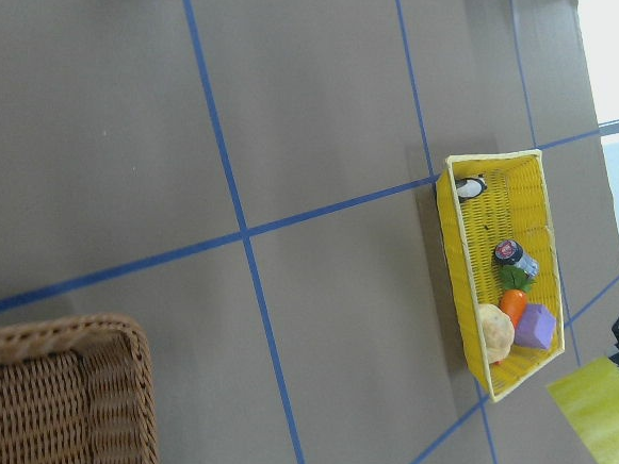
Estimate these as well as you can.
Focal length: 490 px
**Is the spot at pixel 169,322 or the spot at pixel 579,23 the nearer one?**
the spot at pixel 169,322

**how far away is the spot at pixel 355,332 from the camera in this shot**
687 mm

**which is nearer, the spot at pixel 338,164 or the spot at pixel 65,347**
the spot at pixel 65,347

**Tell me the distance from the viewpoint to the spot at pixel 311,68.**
674 mm

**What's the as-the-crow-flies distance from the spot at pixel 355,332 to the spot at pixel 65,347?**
382 mm

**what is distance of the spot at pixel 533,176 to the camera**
941 mm

